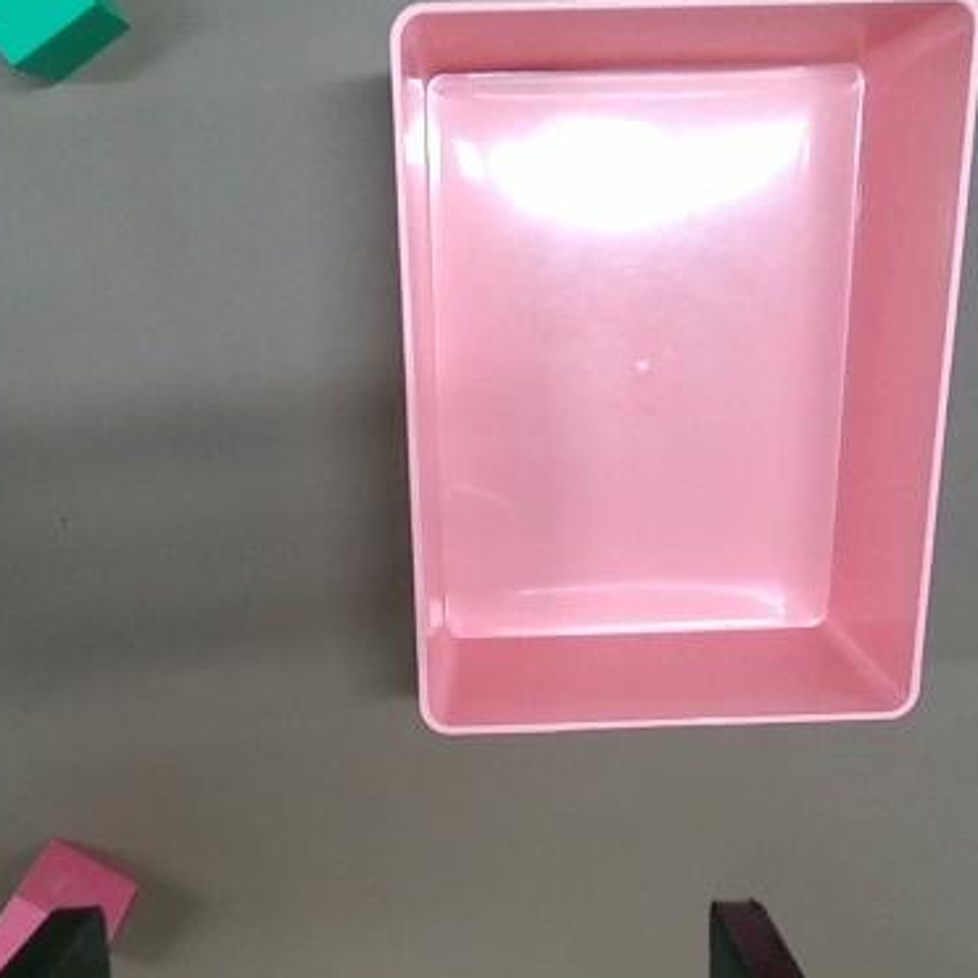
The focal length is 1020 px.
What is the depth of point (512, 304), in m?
0.534
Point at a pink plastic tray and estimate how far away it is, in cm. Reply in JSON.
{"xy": [686, 206], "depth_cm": 52.0}
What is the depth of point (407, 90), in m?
0.438
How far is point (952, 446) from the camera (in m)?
0.560
